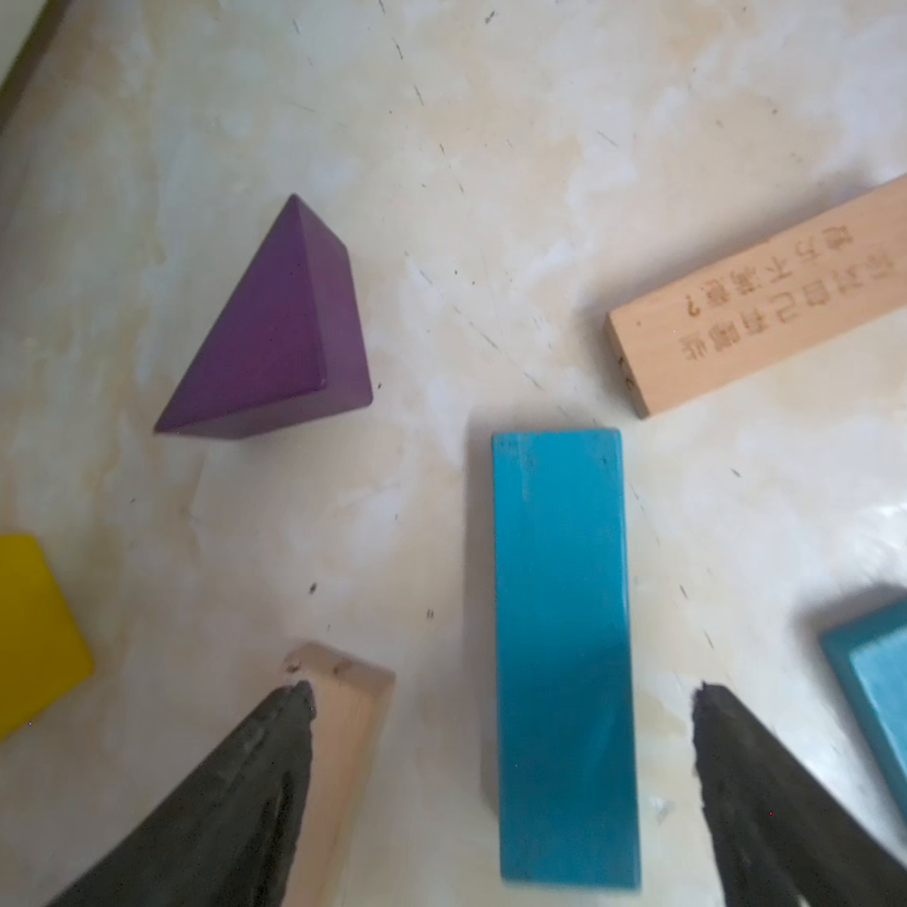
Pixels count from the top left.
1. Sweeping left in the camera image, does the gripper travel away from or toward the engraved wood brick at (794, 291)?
away from
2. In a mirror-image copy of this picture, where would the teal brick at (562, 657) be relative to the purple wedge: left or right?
left
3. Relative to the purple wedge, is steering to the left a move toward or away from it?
toward
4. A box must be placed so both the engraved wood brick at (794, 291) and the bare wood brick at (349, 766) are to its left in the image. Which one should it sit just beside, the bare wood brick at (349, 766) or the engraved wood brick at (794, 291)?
the engraved wood brick
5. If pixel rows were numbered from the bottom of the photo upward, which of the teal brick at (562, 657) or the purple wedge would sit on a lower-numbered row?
the teal brick
